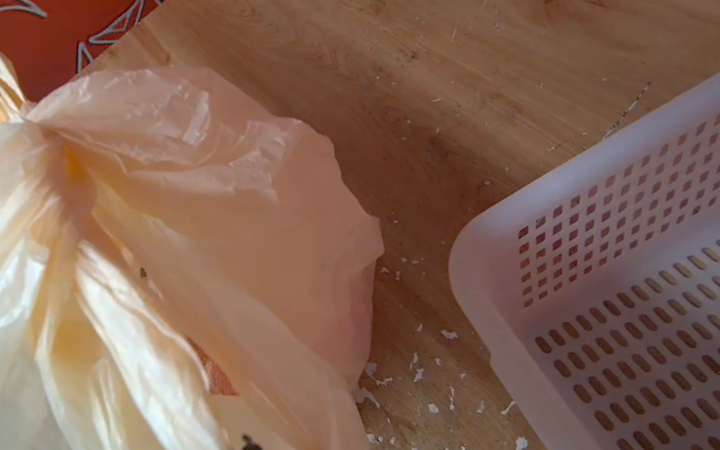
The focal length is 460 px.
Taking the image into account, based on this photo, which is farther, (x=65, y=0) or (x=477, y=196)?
(x=65, y=0)

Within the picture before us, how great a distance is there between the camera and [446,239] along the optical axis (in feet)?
1.303

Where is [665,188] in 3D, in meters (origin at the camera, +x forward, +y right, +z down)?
(0.331, 0.172, -0.021)

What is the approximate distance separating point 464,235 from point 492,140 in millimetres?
175

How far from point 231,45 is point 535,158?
35.8 centimetres

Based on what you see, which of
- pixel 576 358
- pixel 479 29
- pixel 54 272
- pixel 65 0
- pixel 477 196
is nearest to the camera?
pixel 54 272

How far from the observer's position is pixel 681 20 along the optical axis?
0.461 m

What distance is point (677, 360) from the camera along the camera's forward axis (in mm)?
340

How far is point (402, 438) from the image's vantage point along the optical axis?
0.334 meters

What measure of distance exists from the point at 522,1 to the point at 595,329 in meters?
0.304

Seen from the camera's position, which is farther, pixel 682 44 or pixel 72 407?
pixel 682 44

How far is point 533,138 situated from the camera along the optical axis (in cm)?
42.8

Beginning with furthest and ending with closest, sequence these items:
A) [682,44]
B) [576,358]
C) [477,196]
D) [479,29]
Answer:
[479,29] → [682,44] → [477,196] → [576,358]

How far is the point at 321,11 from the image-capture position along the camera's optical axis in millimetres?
545

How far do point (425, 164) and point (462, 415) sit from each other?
0.631ft

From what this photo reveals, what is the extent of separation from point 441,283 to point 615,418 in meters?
0.122

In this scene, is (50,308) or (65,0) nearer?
(50,308)

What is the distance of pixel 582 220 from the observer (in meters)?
0.312

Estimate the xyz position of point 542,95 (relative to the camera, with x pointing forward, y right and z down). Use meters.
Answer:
(0.446, 0.147, -0.105)

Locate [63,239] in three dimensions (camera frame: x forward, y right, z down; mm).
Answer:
(88, -65, 3)

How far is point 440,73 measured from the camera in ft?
1.556

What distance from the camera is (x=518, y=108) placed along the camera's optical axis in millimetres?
444

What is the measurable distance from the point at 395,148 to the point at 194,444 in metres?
0.381
